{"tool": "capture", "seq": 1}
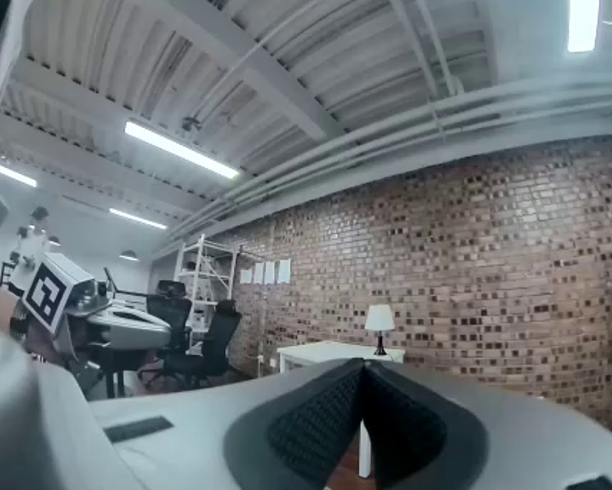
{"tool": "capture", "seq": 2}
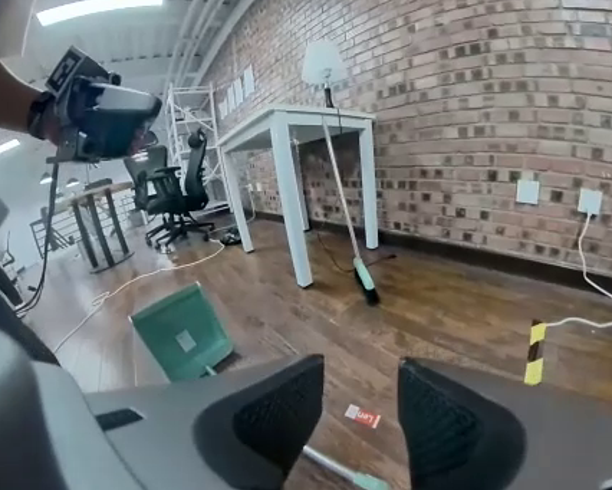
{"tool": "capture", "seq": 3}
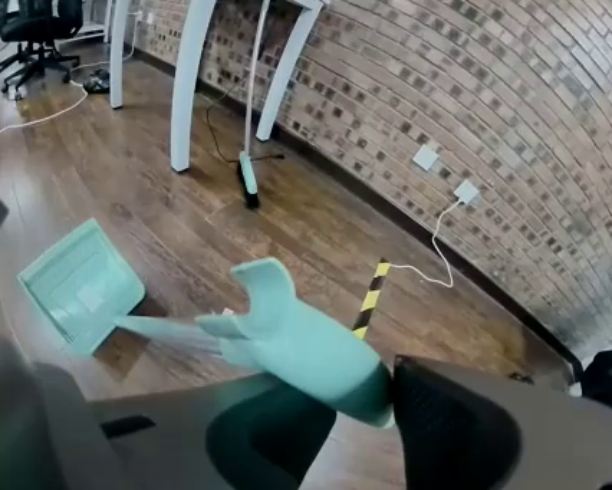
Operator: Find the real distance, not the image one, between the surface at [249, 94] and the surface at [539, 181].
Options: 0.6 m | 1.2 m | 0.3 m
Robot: 1.2 m
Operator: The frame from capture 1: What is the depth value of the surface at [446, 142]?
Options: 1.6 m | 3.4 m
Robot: 1.6 m
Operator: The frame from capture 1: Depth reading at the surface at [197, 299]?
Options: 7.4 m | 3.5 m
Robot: 3.5 m
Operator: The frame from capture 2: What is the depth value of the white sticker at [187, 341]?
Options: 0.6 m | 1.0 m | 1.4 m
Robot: 0.6 m
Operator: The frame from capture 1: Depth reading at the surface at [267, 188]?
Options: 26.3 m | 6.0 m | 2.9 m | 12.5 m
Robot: 2.9 m
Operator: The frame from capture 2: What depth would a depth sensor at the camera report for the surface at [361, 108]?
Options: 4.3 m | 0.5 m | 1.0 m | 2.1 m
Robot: 1.0 m
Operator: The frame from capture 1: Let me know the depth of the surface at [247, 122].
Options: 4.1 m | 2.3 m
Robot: 2.3 m
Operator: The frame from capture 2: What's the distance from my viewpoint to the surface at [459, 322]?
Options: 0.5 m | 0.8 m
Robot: 0.5 m
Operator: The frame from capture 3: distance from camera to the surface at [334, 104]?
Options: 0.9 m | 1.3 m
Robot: 0.9 m
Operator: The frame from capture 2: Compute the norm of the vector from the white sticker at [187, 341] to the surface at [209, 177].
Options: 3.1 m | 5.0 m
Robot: 3.1 m
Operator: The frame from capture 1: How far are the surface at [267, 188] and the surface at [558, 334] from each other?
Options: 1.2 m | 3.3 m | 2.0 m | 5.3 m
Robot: 3.3 m
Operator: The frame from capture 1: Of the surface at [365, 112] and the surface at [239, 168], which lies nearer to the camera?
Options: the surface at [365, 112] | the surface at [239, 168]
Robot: the surface at [365, 112]
